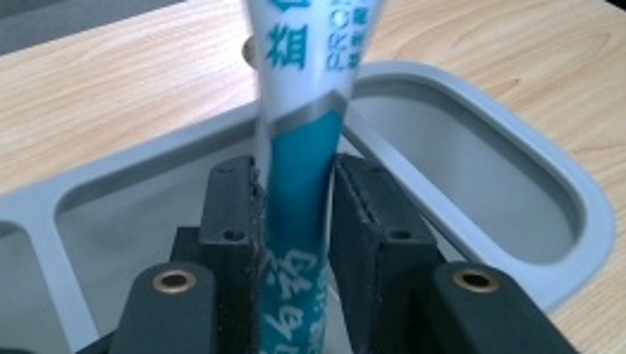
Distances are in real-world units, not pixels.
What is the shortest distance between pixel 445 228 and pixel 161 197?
0.067 metres

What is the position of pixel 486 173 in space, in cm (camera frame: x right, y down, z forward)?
(4.5, -0.1, 14.5)

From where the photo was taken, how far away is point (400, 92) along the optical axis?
15.1 centimetres

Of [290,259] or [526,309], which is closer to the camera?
[526,309]

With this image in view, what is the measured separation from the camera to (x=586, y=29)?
1.269 ft

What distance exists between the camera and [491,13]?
38.9 centimetres

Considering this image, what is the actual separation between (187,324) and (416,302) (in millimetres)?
33

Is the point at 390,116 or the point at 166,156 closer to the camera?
the point at 166,156

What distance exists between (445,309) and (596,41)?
37.3 cm

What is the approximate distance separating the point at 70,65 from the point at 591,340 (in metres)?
0.307

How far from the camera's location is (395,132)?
15.6cm

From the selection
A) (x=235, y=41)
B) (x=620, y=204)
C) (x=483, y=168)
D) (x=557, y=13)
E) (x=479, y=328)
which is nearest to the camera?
(x=479, y=328)

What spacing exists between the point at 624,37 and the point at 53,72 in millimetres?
382

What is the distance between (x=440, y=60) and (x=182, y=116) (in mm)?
170

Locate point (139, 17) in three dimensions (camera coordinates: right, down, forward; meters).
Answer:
(-0.121, -0.111, 0.348)

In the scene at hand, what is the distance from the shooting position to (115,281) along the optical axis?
5.05 inches

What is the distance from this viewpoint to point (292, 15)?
0.256ft

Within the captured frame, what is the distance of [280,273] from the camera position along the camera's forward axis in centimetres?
9.5

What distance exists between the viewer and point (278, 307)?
0.096m

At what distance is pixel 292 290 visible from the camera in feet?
0.314

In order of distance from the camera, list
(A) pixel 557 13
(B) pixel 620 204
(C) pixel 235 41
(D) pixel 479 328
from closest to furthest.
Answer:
(D) pixel 479 328
(B) pixel 620 204
(C) pixel 235 41
(A) pixel 557 13

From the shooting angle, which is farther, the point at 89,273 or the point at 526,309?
the point at 89,273

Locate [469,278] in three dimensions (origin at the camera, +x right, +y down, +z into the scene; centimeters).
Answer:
(2.1, 1.4, 7.3)
